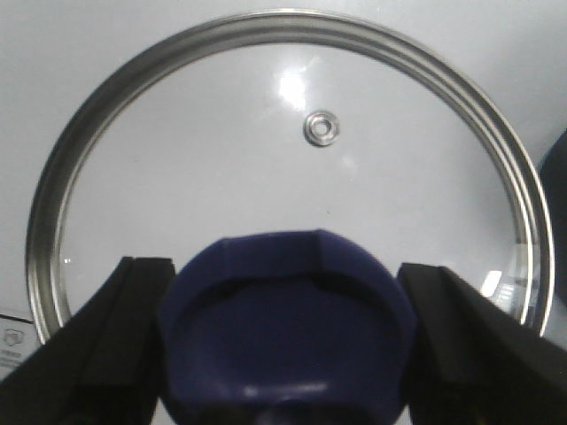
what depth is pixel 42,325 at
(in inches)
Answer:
About 6.4 in.
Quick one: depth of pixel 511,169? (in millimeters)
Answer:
About 182 mm.
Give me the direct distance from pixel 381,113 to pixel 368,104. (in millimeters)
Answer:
About 11 mm.
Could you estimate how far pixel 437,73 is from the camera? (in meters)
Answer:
About 0.187 m.
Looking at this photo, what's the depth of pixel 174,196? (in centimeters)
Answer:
About 29.5 cm.
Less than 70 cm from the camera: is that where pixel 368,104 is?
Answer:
Yes.
